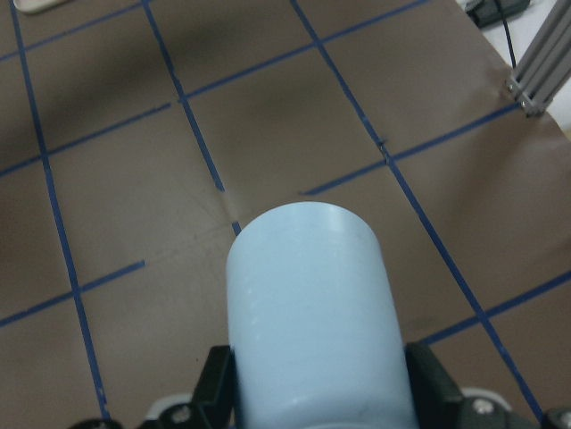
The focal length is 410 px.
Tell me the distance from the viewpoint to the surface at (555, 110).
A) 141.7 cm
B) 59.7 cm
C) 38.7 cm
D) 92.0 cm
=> B
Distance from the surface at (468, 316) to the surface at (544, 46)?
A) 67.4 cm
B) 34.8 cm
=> B
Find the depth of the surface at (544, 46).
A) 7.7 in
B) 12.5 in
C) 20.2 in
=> C
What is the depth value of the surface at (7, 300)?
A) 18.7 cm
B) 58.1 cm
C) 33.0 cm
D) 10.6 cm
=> B
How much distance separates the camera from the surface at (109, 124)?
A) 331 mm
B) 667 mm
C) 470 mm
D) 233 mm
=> B
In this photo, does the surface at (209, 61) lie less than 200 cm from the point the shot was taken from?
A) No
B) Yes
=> B
